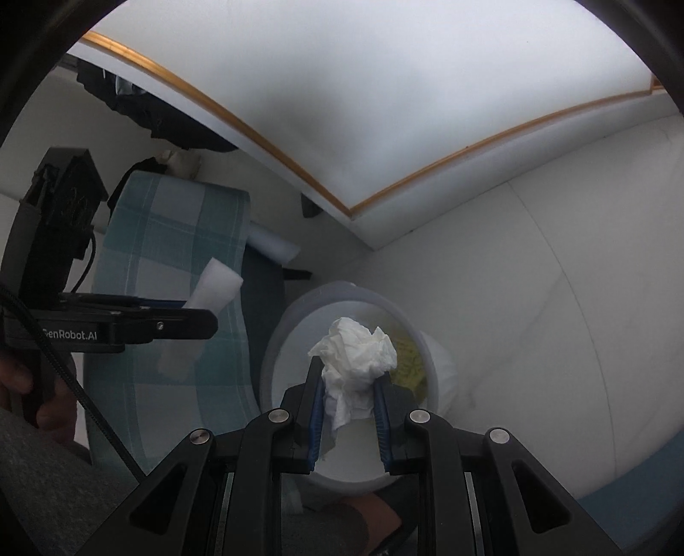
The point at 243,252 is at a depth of 37.0 cm.
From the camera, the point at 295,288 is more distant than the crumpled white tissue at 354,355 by 47.6 cm.
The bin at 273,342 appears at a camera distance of 28.6 cm.
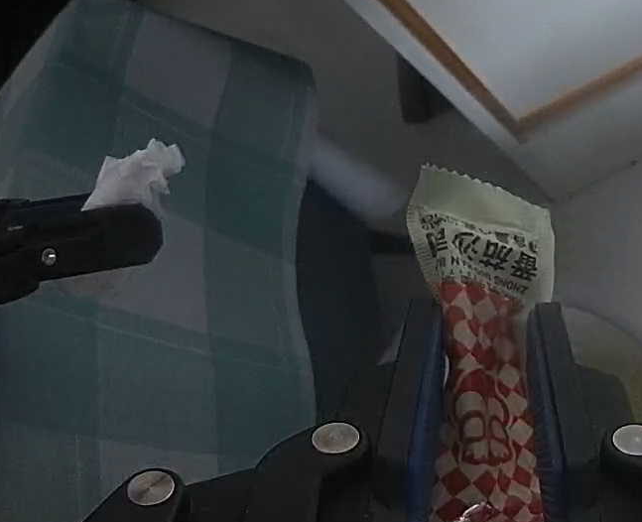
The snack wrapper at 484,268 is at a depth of 13.3 cm.
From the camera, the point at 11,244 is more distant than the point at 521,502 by 7.2 cm.
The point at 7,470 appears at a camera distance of 24.2 cm.
